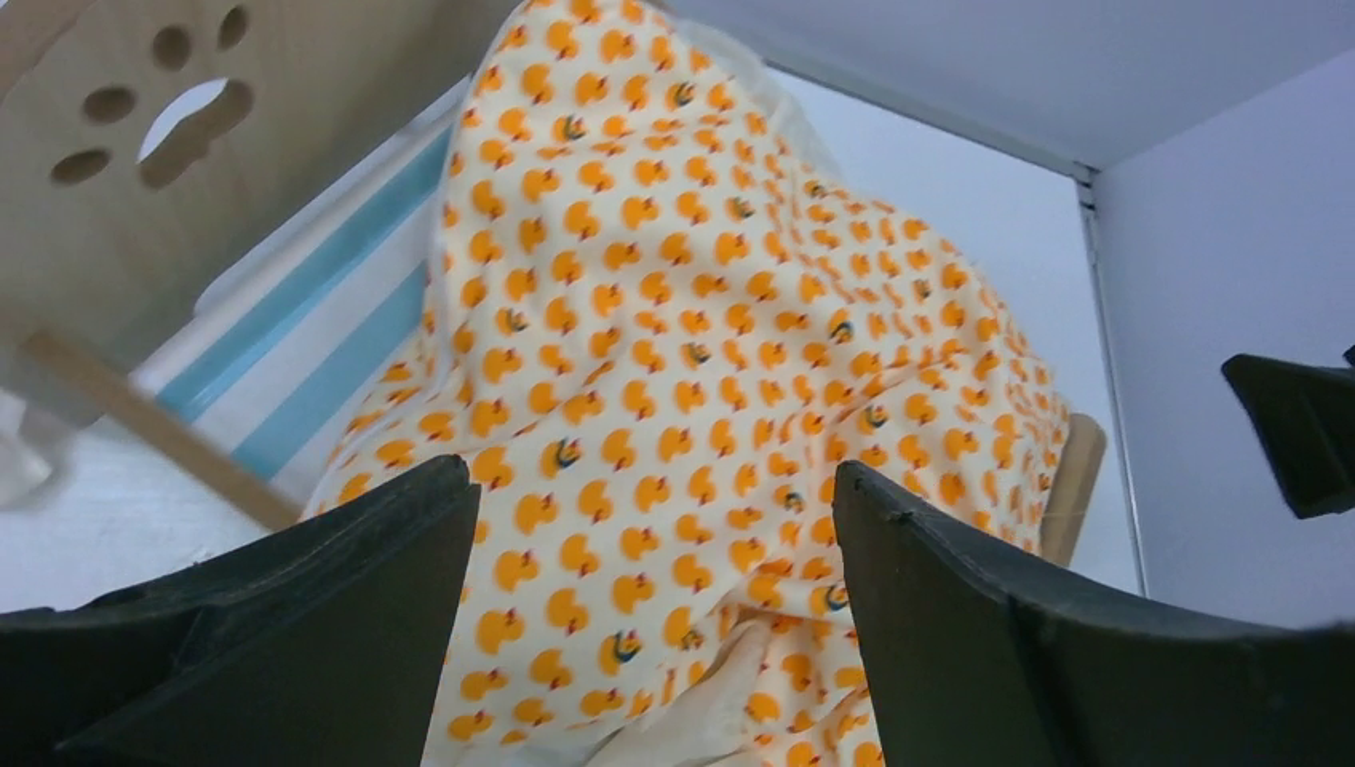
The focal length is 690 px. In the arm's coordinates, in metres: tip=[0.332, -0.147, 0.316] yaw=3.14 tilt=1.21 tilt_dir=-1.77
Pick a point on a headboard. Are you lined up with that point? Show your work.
Headboard: pixel (125, 230)
Going straight down, the gripper lands at: (506, 517)
Offset right in the picture ≈ -0.138 m
Offset up in the picture ≈ 0.098 m
Picture right, in the arm's axes = (cos(yaw), sin(yaw)) = (cos(3.14), sin(3.14)) = (-1.000, 0.002)
Picture up, in the arm's axes = (-sin(yaw), cos(yaw)) = (-0.002, -1.000)
Move = offset right × picture right + offset up × picture up = -0.138 × (-1.000, 0.002) + 0.098 × (-0.002, -1.000) = (0.138, -0.098) m
New position = tip + move = (0.332, -0.147) + (0.138, -0.098) = (0.470, -0.245) m
Distance to move = √(0.138² + (-0.098)²) = 0.169 m
Lined up (within 0.02 m)? 0.169 ≥ 0.02, so no
